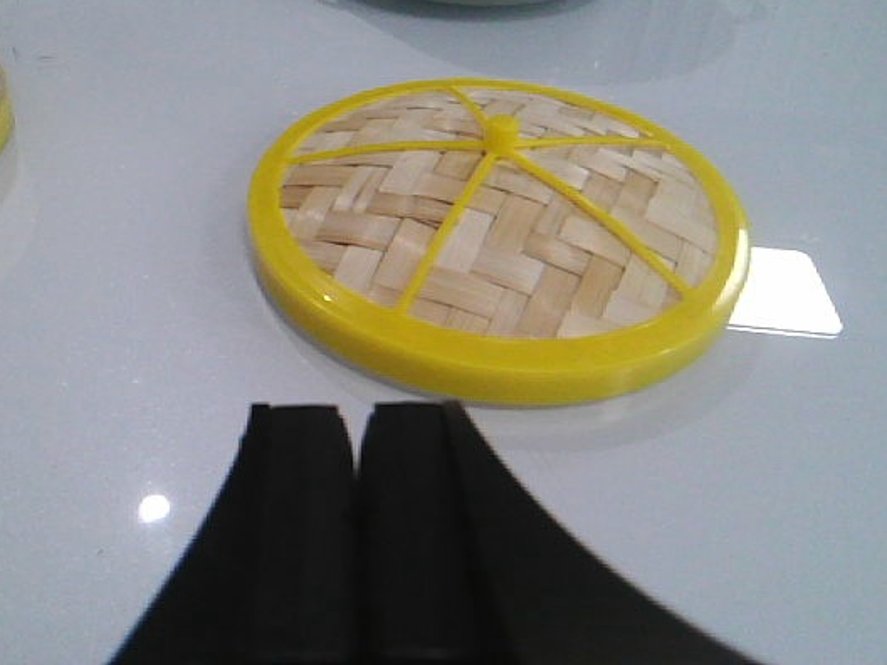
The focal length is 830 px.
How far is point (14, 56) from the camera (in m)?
0.51
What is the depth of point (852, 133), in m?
0.46
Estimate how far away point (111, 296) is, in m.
0.34
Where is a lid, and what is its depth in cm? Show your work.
Pixel: (489, 240)
Edge pixels: (250, 205), (744, 276)
Apparent size = √((744 − 250)² + (276 − 205)²) = 499 px
True size ≈ 20.2 cm
Depth = focal length × true size / apparent size = 830 × 20.2 / 499 = 33.6 cm
